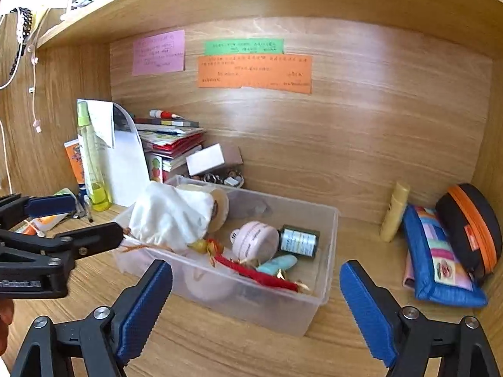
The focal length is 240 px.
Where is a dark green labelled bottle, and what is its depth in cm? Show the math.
Pixel: (297, 241)
Opposite edges: (295, 255), (301, 228)
Size in pixels = √((301 - 295)² + (255 - 228)²) = 28 px
True size ≈ 3.7 cm
Distance = focal length × true size / size in pixels = 240 × 3.7 / 28 = 31.7 cm
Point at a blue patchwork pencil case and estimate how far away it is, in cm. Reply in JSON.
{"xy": [438, 260], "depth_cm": 22.4}
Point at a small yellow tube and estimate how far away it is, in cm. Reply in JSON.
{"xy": [397, 211], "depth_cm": 32.3}
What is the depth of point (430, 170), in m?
0.32
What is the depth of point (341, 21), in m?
0.27
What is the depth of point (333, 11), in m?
0.24
